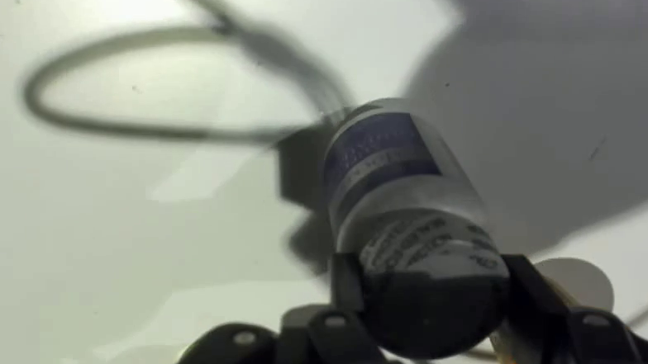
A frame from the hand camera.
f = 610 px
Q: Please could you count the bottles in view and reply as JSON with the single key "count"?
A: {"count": 1}
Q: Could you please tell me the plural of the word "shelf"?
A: Shelves
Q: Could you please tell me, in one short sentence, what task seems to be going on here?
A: The gripper seems to be picking up or moving a small bottle.
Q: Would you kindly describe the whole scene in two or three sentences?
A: Dark gripper fingers at the bottom of the view are around a whitish bottle with a purple label, above a pale surface. A blurry, cable-like loop lies to the upper left, and a broad shadow falls across the right side.
Q: The surface at [294, 277] or the bottle at [402, 197], farther from camera?
A: The surface at [294, 277].
